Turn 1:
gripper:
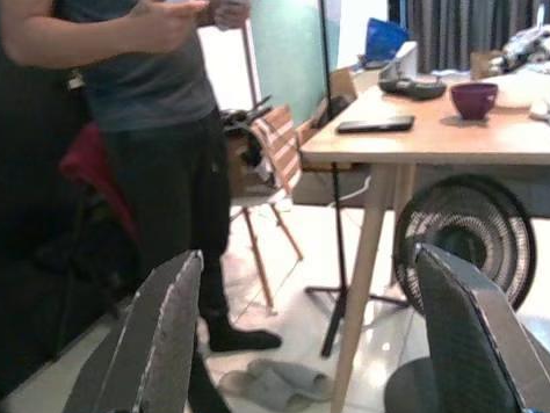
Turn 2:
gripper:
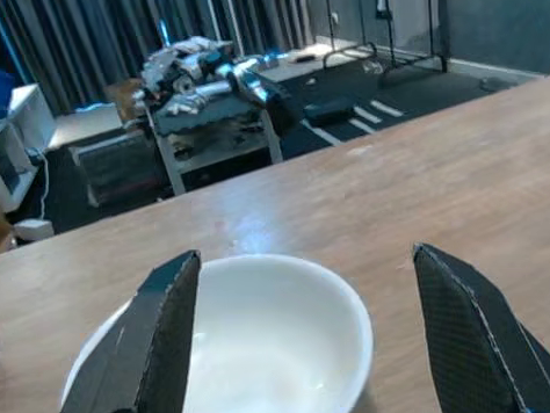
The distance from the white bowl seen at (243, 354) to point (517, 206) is 0.225 meters.
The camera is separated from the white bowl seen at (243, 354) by 0.253 meters.
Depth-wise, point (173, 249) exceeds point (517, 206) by 0.056 meters.
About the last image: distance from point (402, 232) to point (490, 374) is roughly 0.276 meters
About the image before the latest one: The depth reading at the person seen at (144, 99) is 0.935 meters.
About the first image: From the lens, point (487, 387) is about 0.074 meters away.
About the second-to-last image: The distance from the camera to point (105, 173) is 1.039 meters.
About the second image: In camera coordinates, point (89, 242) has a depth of 0.447 meters.
